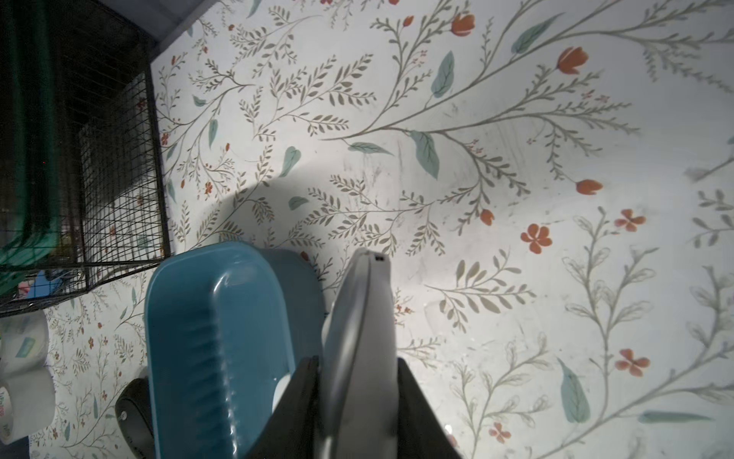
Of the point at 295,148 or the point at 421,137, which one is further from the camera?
the point at 295,148

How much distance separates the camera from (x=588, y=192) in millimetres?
157

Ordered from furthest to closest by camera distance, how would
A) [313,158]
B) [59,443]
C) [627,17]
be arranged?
1. [59,443]
2. [313,158]
3. [627,17]

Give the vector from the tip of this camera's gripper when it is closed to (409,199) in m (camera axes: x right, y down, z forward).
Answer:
(0.042, -0.069, 0.108)

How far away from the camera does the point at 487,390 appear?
0.179 metres

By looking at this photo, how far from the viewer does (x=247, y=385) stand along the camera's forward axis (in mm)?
269

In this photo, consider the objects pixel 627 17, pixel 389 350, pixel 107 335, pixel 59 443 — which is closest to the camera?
pixel 389 350

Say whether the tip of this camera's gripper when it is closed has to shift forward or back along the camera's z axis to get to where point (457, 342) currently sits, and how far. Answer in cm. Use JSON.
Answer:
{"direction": "forward", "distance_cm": 9.2}

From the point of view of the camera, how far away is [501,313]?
176 mm

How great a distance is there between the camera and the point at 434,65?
0.196 meters

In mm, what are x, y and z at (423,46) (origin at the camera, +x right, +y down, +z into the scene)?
(53, -128, 199)

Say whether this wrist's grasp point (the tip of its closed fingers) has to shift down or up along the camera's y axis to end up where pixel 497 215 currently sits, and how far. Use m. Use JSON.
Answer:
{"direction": "up", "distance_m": 0.057}

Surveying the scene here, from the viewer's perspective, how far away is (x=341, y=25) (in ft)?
0.753

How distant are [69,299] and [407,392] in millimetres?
635

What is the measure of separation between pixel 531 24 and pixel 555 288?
6.39 inches

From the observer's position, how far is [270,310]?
25.6 cm

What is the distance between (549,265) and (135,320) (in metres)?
0.485

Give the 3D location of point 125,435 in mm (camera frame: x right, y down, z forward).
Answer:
(-281, 240, 314)

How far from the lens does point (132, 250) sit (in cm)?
36.3

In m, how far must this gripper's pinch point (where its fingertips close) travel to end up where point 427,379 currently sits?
0.128

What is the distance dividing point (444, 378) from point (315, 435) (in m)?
0.155

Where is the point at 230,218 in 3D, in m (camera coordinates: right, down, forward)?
(-0.139, -0.007, 0.286)

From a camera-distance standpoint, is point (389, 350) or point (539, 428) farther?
point (539, 428)

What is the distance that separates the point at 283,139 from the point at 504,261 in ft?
0.713

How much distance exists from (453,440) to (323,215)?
19.1 cm

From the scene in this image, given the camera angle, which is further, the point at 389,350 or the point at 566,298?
the point at 566,298

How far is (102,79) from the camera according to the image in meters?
0.388
